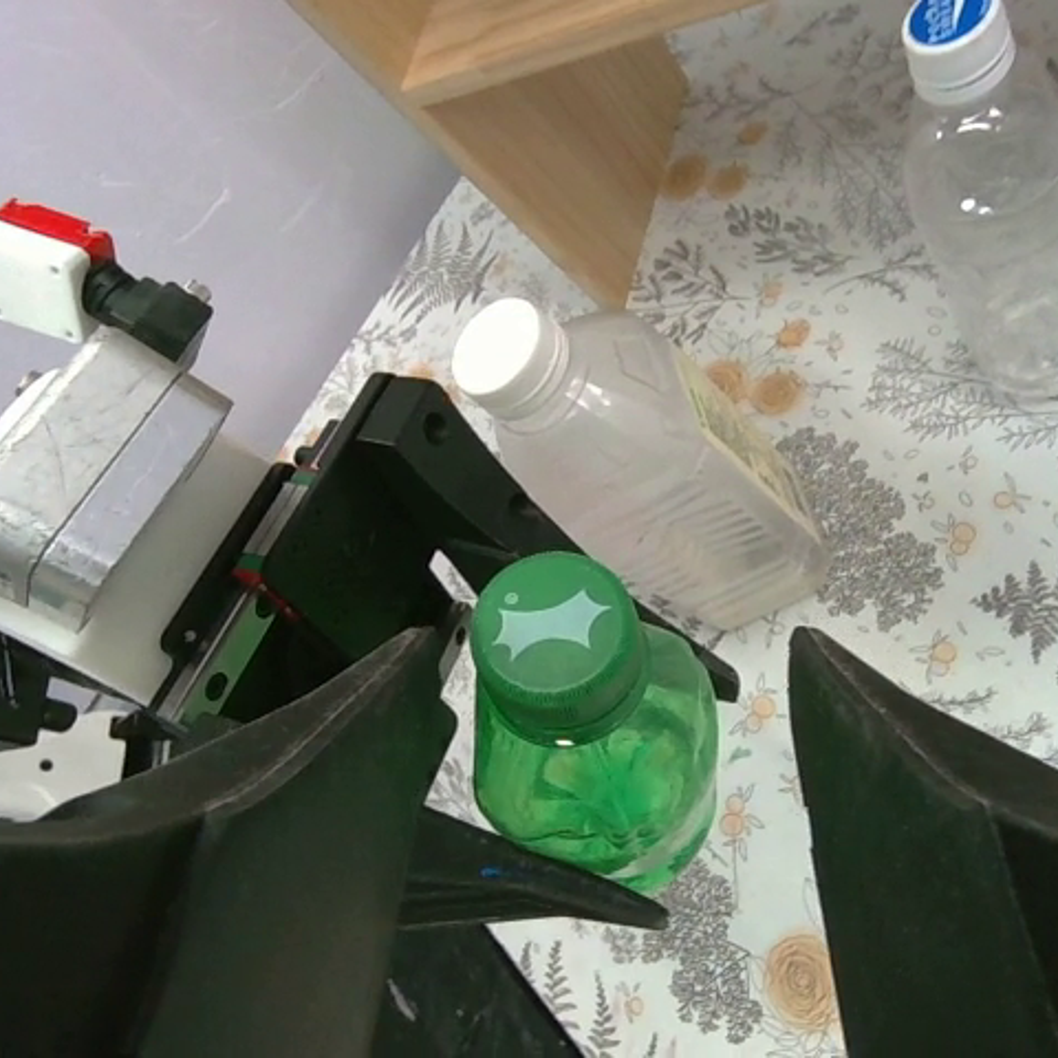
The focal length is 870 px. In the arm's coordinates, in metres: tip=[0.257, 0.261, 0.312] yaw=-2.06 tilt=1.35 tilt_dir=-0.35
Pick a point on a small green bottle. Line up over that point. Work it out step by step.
Small green bottle: at (598, 710)
Spot straight below the gripper: (612, 650)
Error right in the picture ≈ -0.006 m
Error up in the picture ≈ -0.009 m
Picture right, in the arm's axes = (cos(yaw), sin(yaw)) = (cos(-2.06), sin(-2.06)) = (-0.470, -0.883)
Picture up, in the arm's axes = (-sin(yaw), cos(yaw)) = (0.883, -0.470)
Move = error right × picture right + error up × picture up = -0.006 × (-0.470, -0.883) + (-0.009) × (0.883, -0.470) = (-0.005, 0.010) m
Target = tip + move = (0.257, 0.261) + (-0.005, 0.010) = (0.252, 0.271) m
Length of the move = √((-0.005)² + 0.010²) = 0.011 m
Lined up to begin with (within 0.02 m)? 0.011 < 0.02, so yes
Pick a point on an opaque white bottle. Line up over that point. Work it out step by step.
Opaque white bottle: at (631, 450)
Spot straight below the gripper: (612, 650)
Error right in the picture ≈ -0.067 m (measured in the arm's xy plane; from this camera angle, the point appears right of the landing spot)
Error up in the picture ≈ 0.120 m
Picture right, in the arm's axes = (cos(yaw), sin(yaw)) = (cos(-2.06), sin(-2.06)) = (-0.470, -0.883)
Picture up, in the arm's axes = (-sin(yaw), cos(yaw)) = (0.883, -0.470)
Move = error right × picture right + error up × picture up = -0.067 × (-0.470, -0.883) + 0.120 × (0.883, -0.470) = (0.137, 0.003) m
Target = tip + move = (0.257, 0.261) + (0.137, 0.003) = (0.394, 0.264) m
Length of the move = √(0.137² + 0.003²) = 0.137 m
Lined up to begin with (within 0.02 m)? 0.137 ≥ 0.02, so no
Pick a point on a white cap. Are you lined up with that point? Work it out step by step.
White cap: at (959, 45)
Spot straight below the gripper: (612, 650)
Error right in the picture ≈ 0.071 m
Error up in the picture ≈ 0.202 m
Picture right, in the arm's axes = (cos(yaw), sin(yaw)) = (cos(-2.06), sin(-2.06)) = (-0.470, -0.883)
Picture up, in the arm's axes = (-sin(yaw), cos(yaw)) = (0.883, -0.470)
Move = error right × picture right + error up × picture up = 0.071 × (-0.470, -0.883) + 0.202 × (0.883, -0.470) = (0.145, -0.158) m
Target = tip + move = (0.257, 0.261) + (0.145, -0.158) = (0.402, 0.103) m
Length of the move = √(0.145² + (-0.158)²) = 0.214 m
Lined up (within 0.02 m)? 0.214 ≥ 0.02, so no
